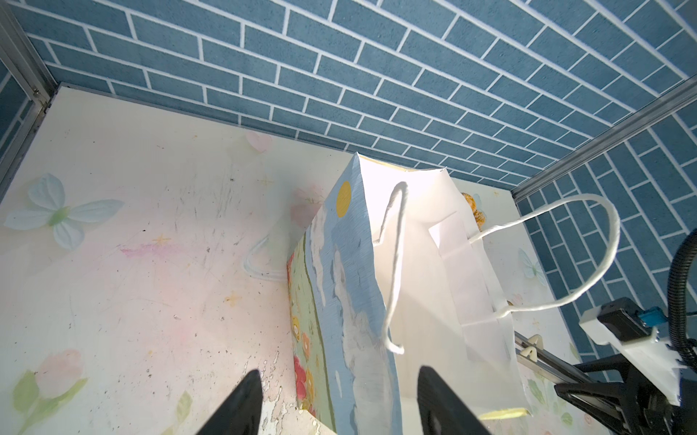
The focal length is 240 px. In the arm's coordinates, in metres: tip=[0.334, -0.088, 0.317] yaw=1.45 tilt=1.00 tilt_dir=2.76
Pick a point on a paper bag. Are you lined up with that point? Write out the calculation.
Paper bag: at (354, 381)
Spot straight below the gripper: (253, 376)
Offset right in the picture ≈ 0.052 m
Offset up in the picture ≈ -0.003 m
Picture right, in the arm's axes = (cos(yaw), sin(yaw)) = (cos(1.45), sin(1.45)) = (0.121, 0.993)
Picture up, in the arm's axes = (-sin(yaw), cos(yaw)) = (-0.993, 0.121)
Move = offset right * picture right + offset up * picture up = 0.052 * (0.121, 0.993) + (-0.003) * (-0.993, 0.121) = (0.009, 0.051) m
New position = tip + move = (0.334, -0.088) + (0.009, 0.051) = (0.343, -0.037) m
Distance to move = sqrt(0.009^2 + 0.051^2) = 0.052 m
Lined up (within 0.02 m)? 0.052 >= 0.02, so no
